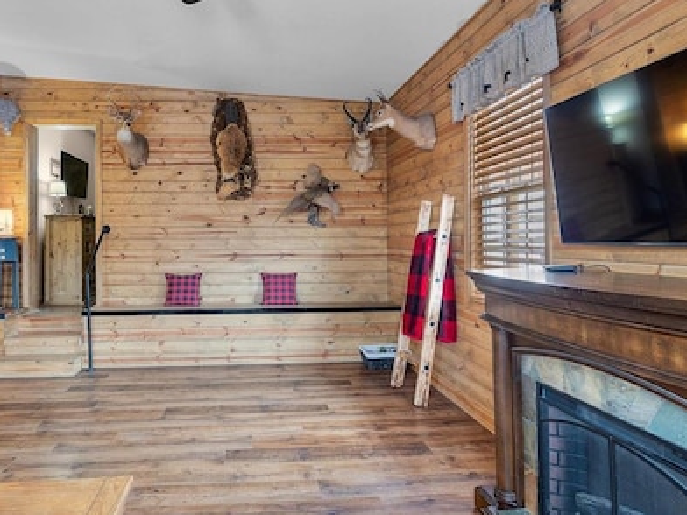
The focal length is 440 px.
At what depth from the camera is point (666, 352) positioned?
131cm

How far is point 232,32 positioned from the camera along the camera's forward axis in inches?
132

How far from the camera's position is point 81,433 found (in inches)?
110

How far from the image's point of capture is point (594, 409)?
173cm

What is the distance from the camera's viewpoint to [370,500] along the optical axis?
2.27 metres

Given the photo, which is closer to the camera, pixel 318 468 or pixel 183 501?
pixel 183 501

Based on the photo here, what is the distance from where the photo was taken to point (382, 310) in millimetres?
4881

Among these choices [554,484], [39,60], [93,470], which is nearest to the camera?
[554,484]

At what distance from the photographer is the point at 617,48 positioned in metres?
2.05

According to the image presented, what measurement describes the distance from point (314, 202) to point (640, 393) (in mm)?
3826

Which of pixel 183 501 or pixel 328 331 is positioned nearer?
pixel 183 501

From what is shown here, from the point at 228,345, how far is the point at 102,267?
1.72 metres

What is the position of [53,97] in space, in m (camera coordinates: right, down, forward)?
(-3.28, -1.81, 4.46)

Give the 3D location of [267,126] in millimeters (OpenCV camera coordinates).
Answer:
(-917, -1538, 5017)

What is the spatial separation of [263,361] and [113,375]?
1.47 m

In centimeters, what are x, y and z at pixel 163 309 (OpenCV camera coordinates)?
(-190, 54, 445)

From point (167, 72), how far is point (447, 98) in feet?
9.10

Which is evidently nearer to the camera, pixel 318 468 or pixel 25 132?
pixel 318 468

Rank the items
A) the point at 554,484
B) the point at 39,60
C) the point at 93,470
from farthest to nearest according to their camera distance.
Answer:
the point at 39,60 → the point at 93,470 → the point at 554,484

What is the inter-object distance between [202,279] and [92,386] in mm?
1636

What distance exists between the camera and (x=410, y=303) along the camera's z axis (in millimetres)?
4057

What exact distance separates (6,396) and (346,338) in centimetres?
314

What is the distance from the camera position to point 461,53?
3.38 m
